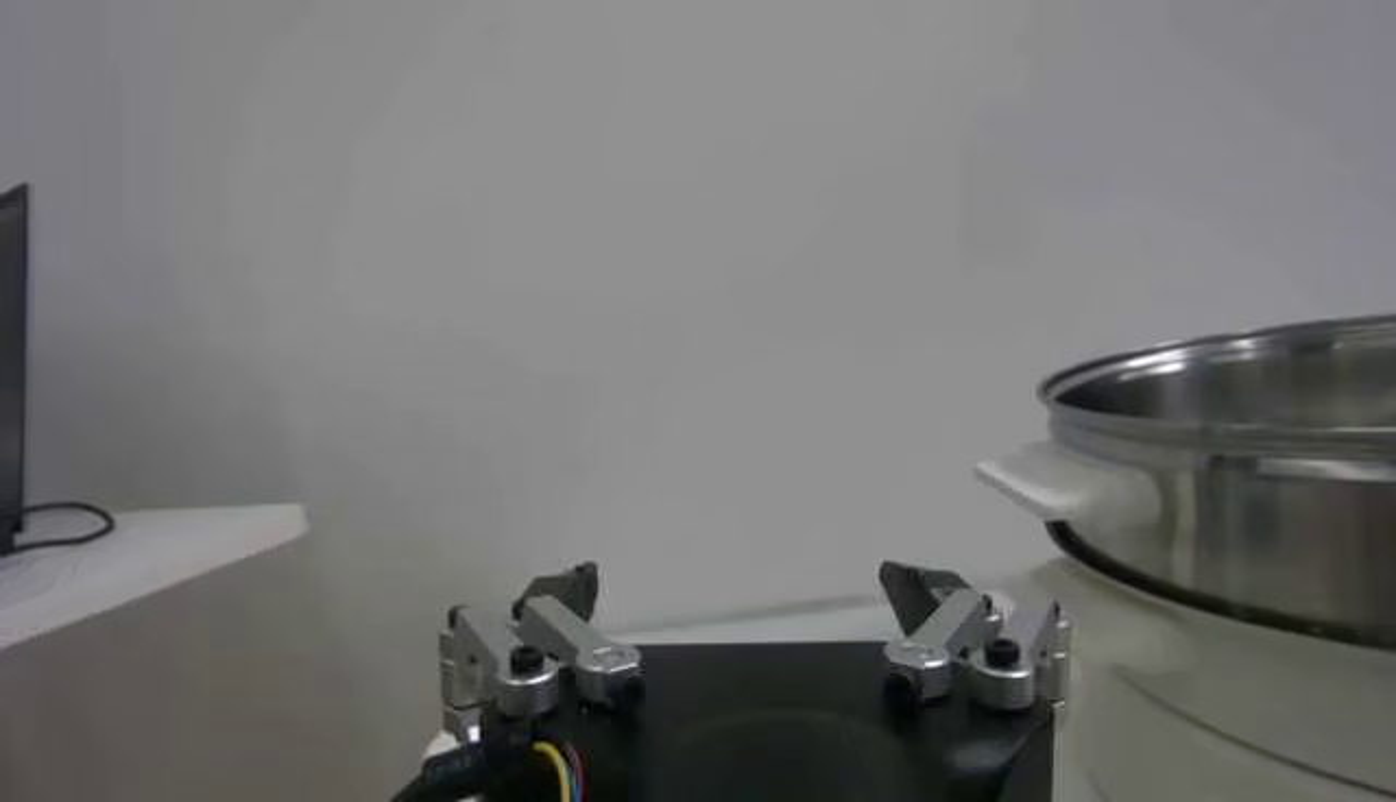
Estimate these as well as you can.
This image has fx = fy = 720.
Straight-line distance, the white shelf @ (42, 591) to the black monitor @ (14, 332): 244 mm.
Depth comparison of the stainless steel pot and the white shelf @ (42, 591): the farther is the white shelf.
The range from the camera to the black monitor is 486 mm.
